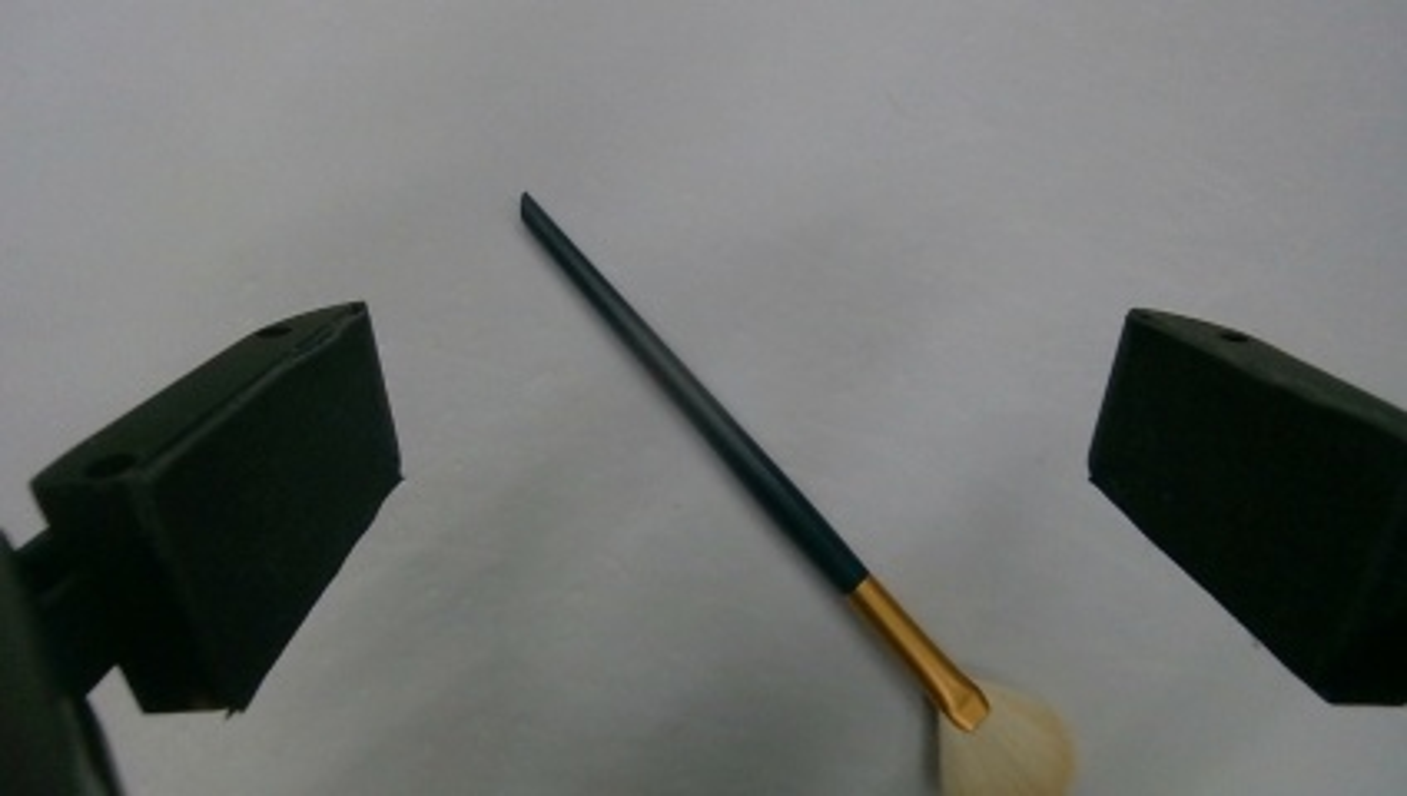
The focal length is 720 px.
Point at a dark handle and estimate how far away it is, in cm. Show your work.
Position in the image: (758, 472)
Endpoints: (521, 202), (858, 586)
Span in pixels = √((858 − 521)² + (586 − 202)²) = 511 px
Real span ≈ 11.0 cm
Distance = focal length × real span / span in pixels = 720 × 11.0 / 511 = 15.5 cm
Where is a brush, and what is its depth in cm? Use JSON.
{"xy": [1003, 737], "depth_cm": 14.5}
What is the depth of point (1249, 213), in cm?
17.2
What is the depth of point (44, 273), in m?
0.150
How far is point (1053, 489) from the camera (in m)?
0.157
